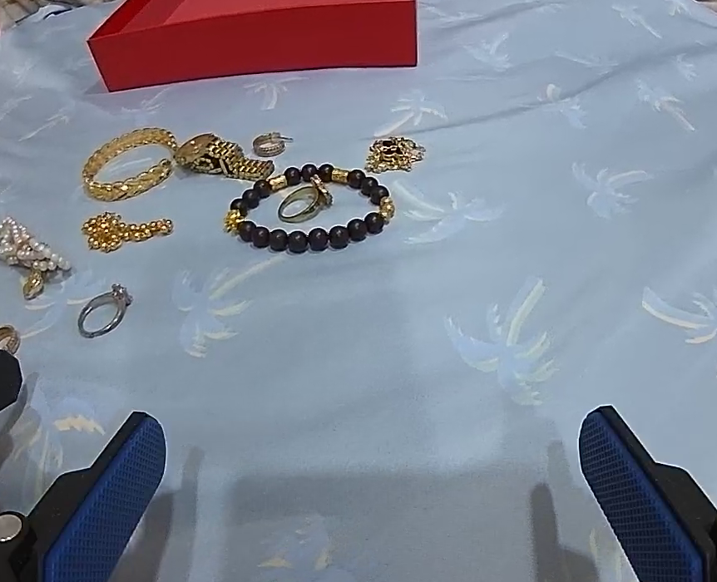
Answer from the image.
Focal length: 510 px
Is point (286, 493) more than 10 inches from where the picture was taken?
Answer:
no
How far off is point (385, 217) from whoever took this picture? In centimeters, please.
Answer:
It's about 21.0 centimeters away.
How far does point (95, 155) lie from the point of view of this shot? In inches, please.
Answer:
10.4 inches, roughly.
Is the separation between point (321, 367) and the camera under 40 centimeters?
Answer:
yes
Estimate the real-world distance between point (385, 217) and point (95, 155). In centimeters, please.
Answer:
approx 18.1 centimeters
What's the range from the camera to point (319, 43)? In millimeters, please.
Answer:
It's roughly 311 millimeters from the lens.
